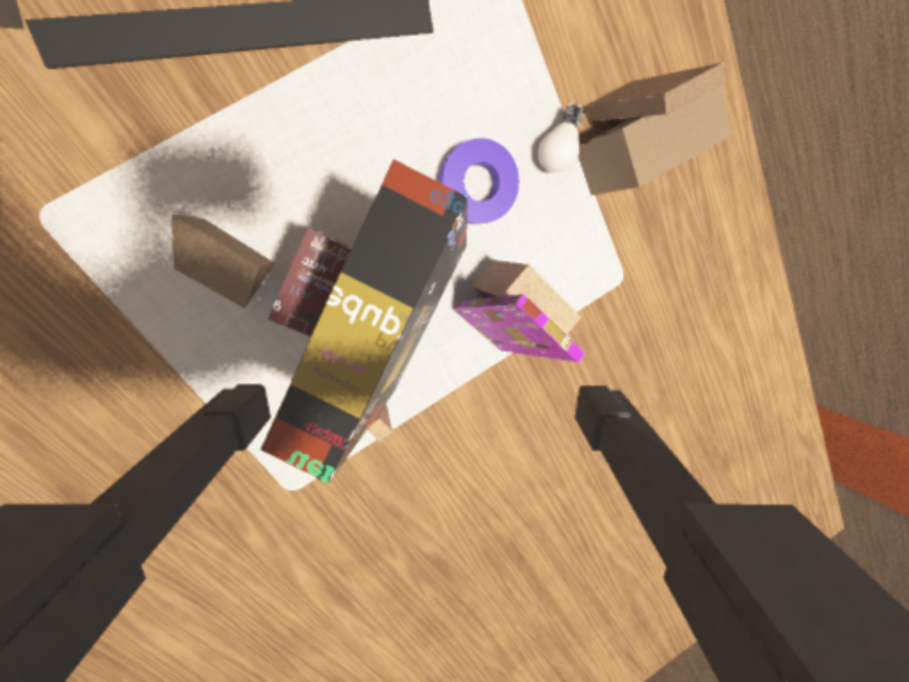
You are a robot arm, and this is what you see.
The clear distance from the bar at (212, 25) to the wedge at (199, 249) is 109 millimetres.
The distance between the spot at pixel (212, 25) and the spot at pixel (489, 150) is 217 millimetres.
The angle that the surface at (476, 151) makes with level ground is 1 deg.
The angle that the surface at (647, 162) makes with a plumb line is 90 deg.
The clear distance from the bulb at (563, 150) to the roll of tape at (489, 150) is 24 millimetres.
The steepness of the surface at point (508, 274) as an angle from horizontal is 89 deg.
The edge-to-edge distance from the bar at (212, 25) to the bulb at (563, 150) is 122 millimetres.
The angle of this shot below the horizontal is 70 deg.
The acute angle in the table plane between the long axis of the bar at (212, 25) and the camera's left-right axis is 11 deg.
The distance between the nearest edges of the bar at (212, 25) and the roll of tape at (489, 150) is 85 millimetres.
